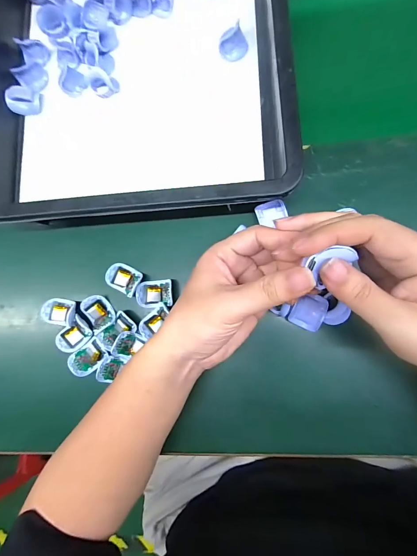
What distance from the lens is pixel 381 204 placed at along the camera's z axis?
325 millimetres

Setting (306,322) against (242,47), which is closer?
(306,322)

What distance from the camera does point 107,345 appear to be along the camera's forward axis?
338 mm

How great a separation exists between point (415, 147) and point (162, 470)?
22.86 inches

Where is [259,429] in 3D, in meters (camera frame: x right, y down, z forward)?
(0.058, 0.169, 0.344)

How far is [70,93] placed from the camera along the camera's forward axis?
0.371m

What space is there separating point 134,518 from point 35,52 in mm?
722

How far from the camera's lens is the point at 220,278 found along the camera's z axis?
23.9 centimetres

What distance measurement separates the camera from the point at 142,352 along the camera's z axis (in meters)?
0.260

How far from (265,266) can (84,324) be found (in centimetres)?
22.3

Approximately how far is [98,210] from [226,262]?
145 mm

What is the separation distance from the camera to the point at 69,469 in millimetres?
282

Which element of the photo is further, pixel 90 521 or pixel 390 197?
pixel 390 197

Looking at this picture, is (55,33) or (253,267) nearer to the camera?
(253,267)

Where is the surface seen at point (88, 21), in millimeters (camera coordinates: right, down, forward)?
(-150, -323, 348)

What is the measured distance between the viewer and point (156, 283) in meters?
0.346

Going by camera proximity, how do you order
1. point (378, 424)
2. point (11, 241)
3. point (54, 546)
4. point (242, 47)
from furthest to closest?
1. point (11, 241)
2. point (242, 47)
3. point (378, 424)
4. point (54, 546)

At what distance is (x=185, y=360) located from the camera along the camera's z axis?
0.246 meters

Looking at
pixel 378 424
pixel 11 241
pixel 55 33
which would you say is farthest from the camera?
pixel 11 241

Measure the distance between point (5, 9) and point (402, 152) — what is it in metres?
0.556

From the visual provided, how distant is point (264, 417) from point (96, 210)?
29.1 cm

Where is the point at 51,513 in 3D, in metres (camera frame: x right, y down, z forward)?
(-0.139, 0.207, 0.278)

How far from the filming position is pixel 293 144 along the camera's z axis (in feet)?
0.844
